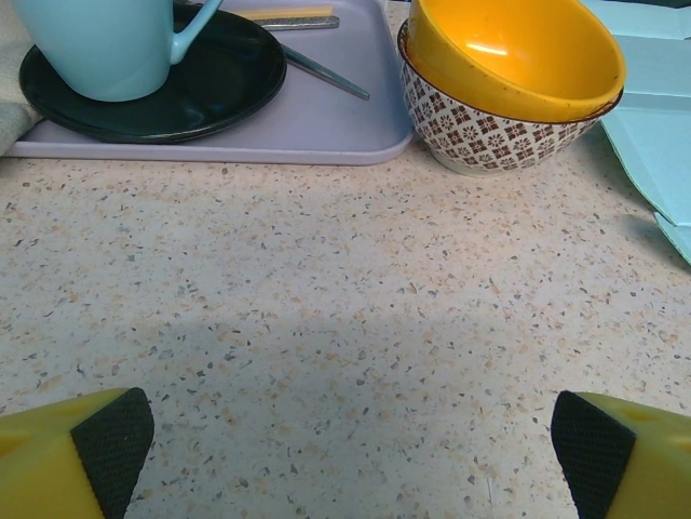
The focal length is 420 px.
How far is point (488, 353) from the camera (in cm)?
18.0
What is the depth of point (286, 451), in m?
0.15
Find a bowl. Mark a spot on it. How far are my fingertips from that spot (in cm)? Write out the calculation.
Where the fingertips would meet: pixel (351, 413), depth ≈ 9.3 cm
Bowl: pixel (531, 60), depth ≈ 24.1 cm
Ahead = object depth - fingertip depth = 24.1 - 9.3 = 14.8 cm
Right of the fingertips ≈ 10.6 cm
Down from the fingertips ≈ -14.9 cm
Distance = √(ahead² + right² + down²) = √(14.8² + 10.6² + (-14.9)²) = 23.5 cm
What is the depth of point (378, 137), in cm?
25.4
